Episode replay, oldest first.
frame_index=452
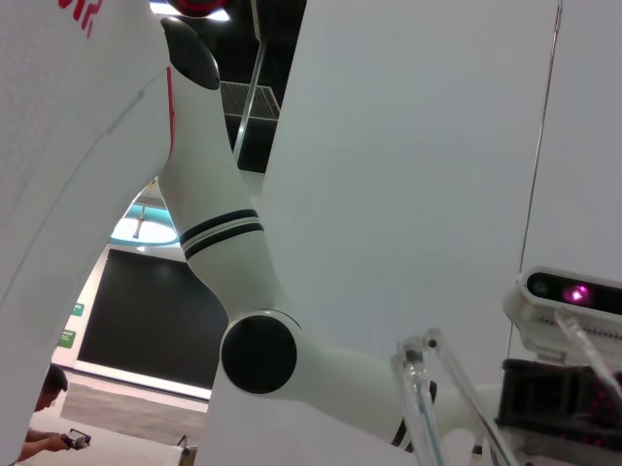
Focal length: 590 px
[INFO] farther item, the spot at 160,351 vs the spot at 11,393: spot at 160,351
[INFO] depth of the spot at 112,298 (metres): 5.28
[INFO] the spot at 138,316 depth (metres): 5.09
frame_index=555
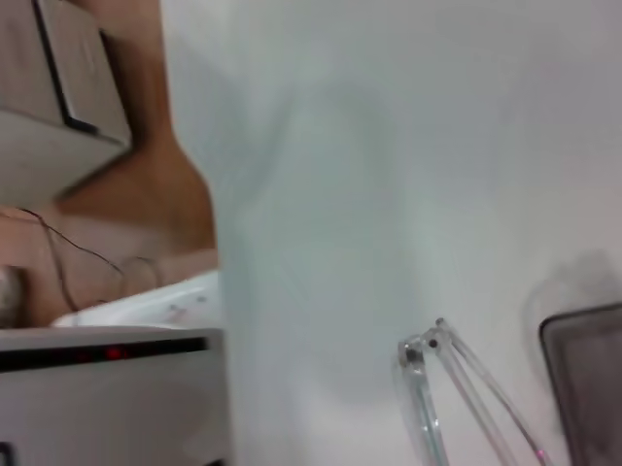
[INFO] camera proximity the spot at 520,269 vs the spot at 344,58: spot at 520,269
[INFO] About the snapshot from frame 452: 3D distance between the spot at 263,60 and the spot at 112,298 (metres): 2.53
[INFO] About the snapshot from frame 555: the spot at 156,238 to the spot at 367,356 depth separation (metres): 0.91
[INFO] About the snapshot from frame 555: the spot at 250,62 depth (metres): 0.38
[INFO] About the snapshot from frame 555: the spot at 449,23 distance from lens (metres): 0.32
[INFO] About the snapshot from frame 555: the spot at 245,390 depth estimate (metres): 0.35
